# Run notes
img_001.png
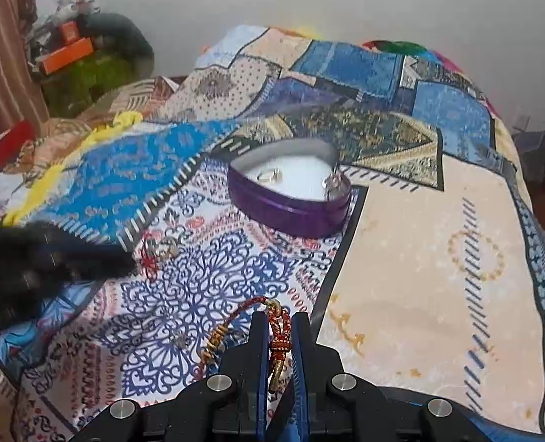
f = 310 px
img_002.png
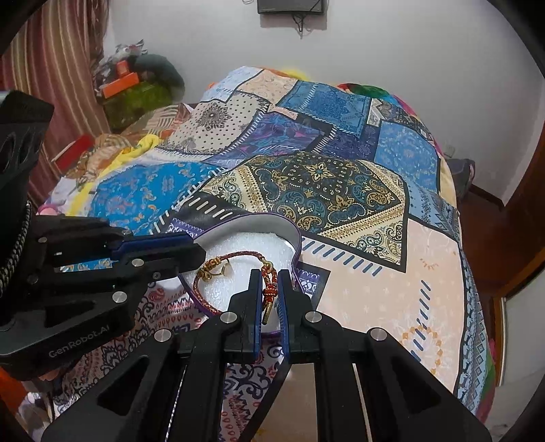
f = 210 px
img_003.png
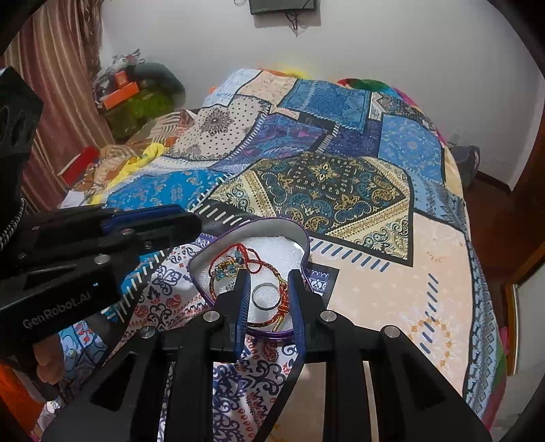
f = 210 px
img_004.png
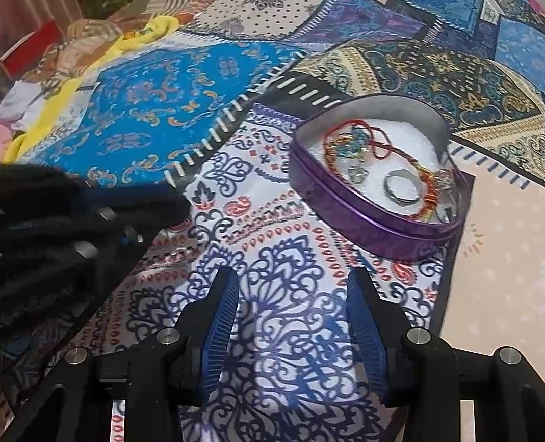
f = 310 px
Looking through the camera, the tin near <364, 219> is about 15 cm away.
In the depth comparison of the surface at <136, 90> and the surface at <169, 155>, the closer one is the surface at <169, 155>.
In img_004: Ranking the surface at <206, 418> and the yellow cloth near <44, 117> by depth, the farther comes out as the yellow cloth near <44, 117>.
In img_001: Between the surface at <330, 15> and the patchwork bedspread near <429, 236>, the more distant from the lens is the surface at <330, 15>.
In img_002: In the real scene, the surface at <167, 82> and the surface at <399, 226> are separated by 179 cm, point to point.
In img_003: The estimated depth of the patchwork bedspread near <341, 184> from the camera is 23 cm.
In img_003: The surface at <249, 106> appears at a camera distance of 53 cm.
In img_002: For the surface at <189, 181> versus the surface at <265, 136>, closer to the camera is the surface at <189, 181>.
